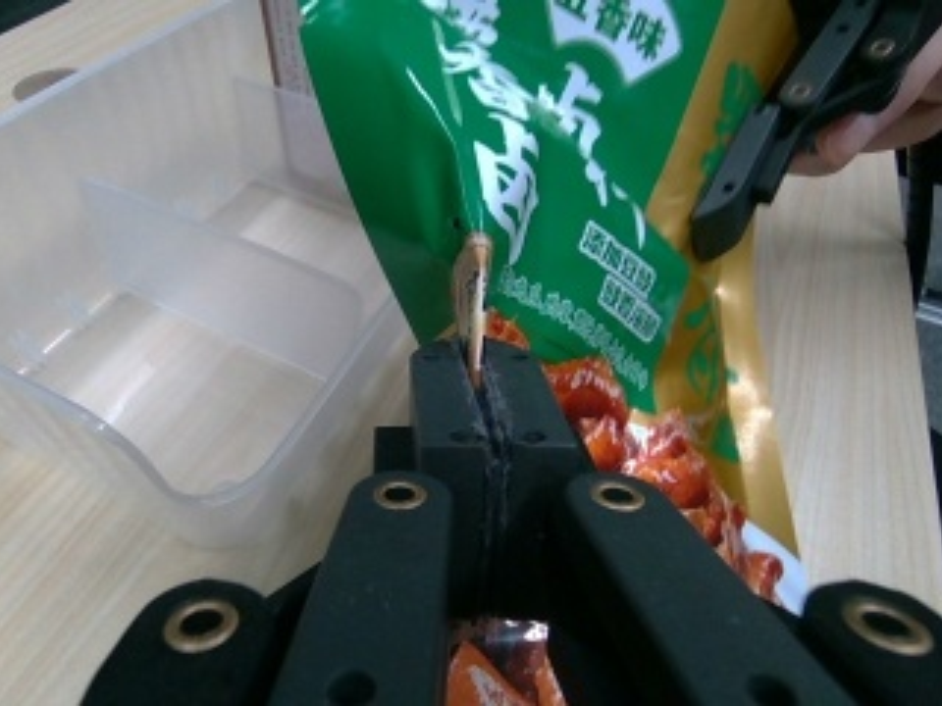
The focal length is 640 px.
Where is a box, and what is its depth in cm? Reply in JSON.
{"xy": [116, 269], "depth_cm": 28.1}
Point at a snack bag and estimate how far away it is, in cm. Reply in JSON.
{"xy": [534, 116], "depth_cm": 13.9}
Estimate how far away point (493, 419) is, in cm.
8.6
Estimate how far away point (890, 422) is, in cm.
27.6
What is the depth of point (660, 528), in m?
0.065
